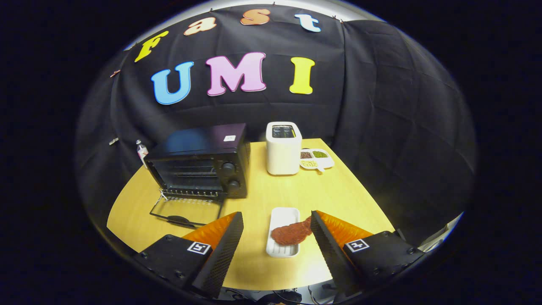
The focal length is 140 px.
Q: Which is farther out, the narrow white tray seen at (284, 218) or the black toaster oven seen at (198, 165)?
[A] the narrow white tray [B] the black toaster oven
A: [B]
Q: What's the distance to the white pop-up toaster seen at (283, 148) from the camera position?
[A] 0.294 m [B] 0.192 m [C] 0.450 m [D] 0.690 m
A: [C]
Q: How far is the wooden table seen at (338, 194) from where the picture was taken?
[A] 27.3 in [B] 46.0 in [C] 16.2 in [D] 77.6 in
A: [C]
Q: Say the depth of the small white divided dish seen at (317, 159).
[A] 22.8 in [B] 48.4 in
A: [A]
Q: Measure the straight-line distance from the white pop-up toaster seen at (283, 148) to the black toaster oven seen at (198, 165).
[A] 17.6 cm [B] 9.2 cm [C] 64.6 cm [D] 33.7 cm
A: [D]
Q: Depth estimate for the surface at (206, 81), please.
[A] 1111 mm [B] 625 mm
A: [B]
